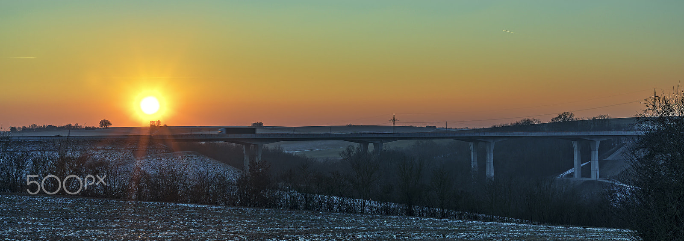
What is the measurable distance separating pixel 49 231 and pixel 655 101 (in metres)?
29.8

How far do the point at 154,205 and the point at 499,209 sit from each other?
51.9 m

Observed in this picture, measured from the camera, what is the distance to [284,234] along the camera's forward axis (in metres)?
25.5

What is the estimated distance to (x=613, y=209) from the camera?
1791 inches

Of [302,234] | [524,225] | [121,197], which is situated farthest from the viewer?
[121,197]

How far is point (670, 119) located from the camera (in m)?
20.1

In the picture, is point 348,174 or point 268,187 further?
point 348,174

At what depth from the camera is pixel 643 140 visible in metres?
21.4

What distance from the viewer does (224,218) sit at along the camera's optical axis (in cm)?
3189

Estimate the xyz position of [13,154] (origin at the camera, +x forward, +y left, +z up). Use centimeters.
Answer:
(7900, 5826, -598)

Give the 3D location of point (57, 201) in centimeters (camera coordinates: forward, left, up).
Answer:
(3338, 2125, -608)

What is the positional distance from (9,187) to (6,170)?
660 centimetres

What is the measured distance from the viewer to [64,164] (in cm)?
4612

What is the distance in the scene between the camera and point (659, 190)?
19375 mm

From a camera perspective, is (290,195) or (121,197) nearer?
(121,197)

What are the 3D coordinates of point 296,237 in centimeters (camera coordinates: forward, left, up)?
(2439, 249, -638)

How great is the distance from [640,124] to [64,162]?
49983 mm

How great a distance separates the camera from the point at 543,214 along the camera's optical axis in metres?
67.9

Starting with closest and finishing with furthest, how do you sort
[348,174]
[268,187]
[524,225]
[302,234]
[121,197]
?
[302,234] < [524,225] < [121,197] < [268,187] < [348,174]

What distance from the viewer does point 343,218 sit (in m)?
36.8

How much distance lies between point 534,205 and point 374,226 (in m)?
47.3

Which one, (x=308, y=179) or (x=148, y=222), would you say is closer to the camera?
(x=148, y=222)

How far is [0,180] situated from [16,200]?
728 inches
